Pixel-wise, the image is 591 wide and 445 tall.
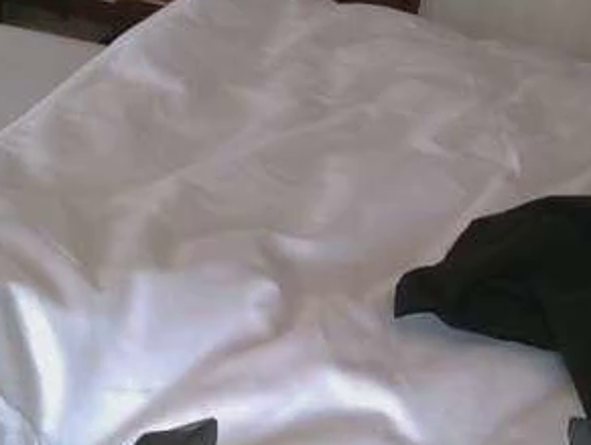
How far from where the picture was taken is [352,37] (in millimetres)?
1306

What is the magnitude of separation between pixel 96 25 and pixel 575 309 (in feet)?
9.871

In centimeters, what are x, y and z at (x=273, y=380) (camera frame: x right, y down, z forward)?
(-1.2, 8.7, 43.9)

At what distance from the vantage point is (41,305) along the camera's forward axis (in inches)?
16.41

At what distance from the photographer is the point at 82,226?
1.661 ft

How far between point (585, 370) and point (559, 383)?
0.018 m

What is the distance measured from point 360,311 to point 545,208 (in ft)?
0.850

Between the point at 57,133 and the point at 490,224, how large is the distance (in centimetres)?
35.6

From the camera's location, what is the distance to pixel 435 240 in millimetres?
652

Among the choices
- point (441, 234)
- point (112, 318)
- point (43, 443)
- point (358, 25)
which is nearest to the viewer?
point (43, 443)

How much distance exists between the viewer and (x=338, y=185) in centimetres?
70.5

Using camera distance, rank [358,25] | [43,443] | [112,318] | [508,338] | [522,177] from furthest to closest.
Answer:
1. [358,25]
2. [522,177]
3. [508,338]
4. [112,318]
5. [43,443]

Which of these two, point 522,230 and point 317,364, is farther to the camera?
point 522,230

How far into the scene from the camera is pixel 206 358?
1.480ft

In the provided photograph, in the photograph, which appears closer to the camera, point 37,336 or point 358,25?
point 37,336

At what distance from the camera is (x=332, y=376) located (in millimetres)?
445

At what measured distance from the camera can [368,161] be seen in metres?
0.782

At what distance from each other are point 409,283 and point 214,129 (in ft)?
1.072

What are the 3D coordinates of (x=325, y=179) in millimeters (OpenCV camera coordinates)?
(28, -37, 713)

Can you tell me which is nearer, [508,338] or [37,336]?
[37,336]

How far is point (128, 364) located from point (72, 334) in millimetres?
34

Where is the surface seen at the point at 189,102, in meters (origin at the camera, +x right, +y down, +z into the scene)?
(-0.107, -0.122, 0.835)

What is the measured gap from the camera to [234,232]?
1.845 feet
